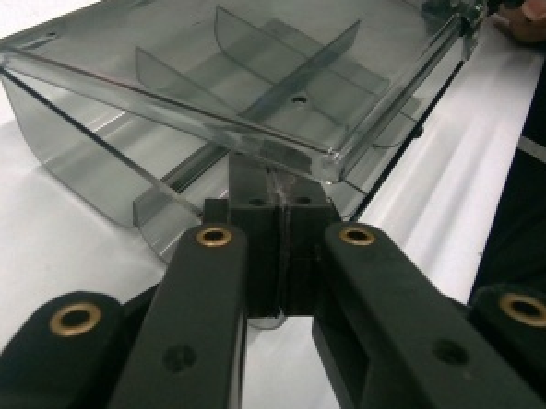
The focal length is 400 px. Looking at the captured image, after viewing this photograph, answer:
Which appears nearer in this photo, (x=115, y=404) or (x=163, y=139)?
(x=115, y=404)

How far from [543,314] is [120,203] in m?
0.129

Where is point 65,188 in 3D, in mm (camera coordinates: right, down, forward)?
(-84, -6, 155)

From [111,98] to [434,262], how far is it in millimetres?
146

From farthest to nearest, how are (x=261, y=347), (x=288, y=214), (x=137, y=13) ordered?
(x=137, y=13) > (x=261, y=347) > (x=288, y=214)

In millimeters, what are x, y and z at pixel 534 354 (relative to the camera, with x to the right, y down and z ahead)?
(35, 20, 57)

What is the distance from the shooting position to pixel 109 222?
151 millimetres

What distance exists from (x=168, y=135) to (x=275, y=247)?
0.379ft

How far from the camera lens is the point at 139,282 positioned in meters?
0.140

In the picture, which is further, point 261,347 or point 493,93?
point 493,93

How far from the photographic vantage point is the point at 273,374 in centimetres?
13.5

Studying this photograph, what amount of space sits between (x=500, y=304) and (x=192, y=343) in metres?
0.048

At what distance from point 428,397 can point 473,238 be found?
16.3cm

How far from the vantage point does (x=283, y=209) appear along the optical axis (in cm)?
8.6

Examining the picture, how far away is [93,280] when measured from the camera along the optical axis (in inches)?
5.37

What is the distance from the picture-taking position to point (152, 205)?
0.122 meters

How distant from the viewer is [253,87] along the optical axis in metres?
0.212

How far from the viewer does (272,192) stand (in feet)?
0.303

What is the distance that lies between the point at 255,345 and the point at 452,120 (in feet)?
0.603

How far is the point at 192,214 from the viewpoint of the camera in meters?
0.101

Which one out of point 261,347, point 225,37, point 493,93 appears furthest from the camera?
point 493,93

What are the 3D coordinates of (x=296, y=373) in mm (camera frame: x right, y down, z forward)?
(8, 58, 138)

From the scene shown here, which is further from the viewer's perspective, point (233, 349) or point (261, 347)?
point (261, 347)
